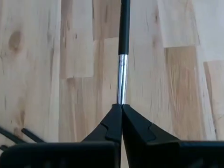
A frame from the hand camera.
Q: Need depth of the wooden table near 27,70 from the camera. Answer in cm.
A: Depth: 19.5 cm.
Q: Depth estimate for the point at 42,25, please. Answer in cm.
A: 20.7 cm, roughly.
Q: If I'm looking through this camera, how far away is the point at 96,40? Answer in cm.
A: Roughly 19.6 cm from the viewpoint.
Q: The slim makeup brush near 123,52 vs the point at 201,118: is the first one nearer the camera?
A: yes
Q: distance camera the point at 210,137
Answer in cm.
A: Looks like 16.4 cm.
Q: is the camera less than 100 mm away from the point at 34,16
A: no
